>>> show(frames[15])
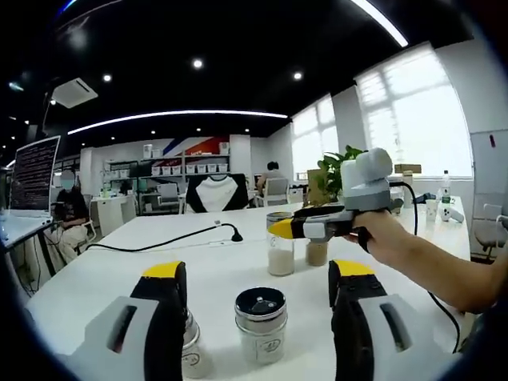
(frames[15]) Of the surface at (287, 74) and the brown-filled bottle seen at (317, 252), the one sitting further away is the surface at (287, 74).
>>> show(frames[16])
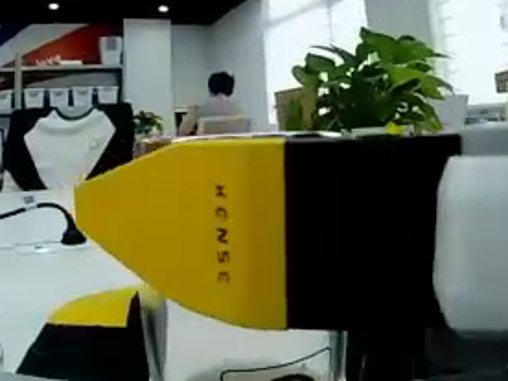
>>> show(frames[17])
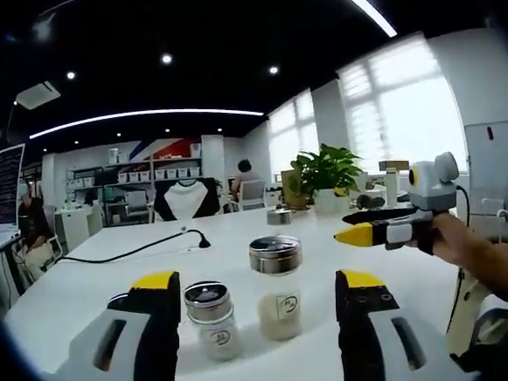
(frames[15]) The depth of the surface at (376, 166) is 0.15 meters.
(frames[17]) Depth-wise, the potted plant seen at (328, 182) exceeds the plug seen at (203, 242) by 0.32 meters.
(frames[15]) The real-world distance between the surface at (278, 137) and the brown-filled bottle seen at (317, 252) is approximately 5.08 meters.
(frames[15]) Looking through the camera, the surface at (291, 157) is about 4.40 meters away.
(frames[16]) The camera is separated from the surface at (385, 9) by 2.59 meters.
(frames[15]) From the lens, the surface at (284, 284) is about 0.27 meters away.
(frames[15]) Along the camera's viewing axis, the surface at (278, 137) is 5.03 meters out.
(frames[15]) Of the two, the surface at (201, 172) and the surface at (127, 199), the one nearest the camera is the surface at (127, 199).
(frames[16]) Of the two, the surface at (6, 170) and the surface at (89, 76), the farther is the surface at (89, 76).
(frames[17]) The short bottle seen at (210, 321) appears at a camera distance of 0.13 meters.
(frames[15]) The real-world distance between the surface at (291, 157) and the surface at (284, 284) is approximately 4.37 meters.
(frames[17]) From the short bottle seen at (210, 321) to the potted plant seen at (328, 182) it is 0.84 meters.
